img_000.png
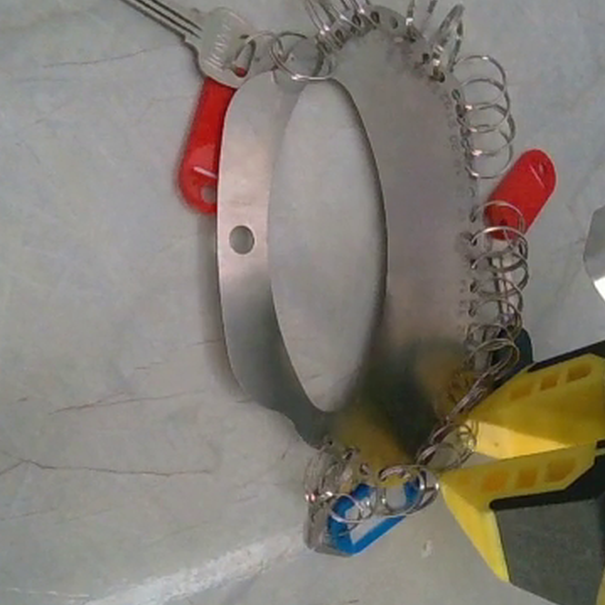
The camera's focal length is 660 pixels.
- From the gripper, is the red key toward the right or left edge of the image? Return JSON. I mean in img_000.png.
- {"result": "left"}
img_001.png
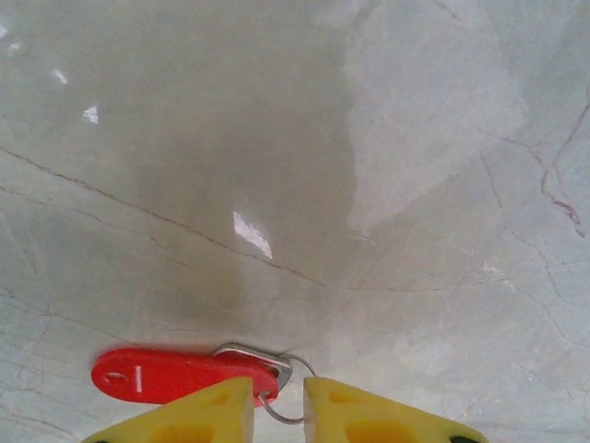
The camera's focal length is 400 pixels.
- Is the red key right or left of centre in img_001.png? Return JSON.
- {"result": "left"}
